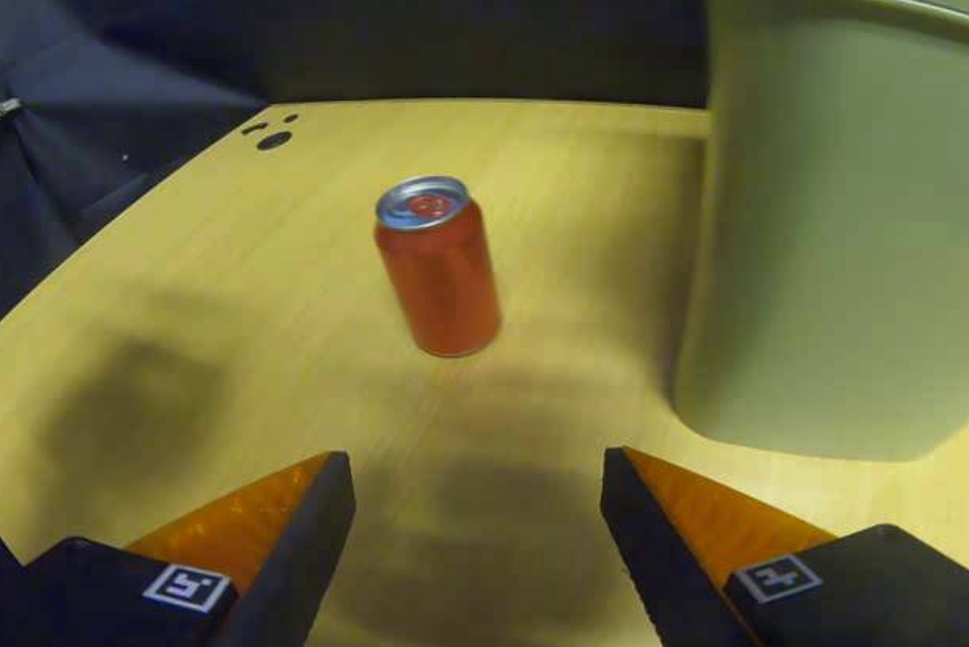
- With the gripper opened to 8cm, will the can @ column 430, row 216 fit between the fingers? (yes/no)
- Yes
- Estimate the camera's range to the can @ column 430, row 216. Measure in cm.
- Approximately 26.2cm
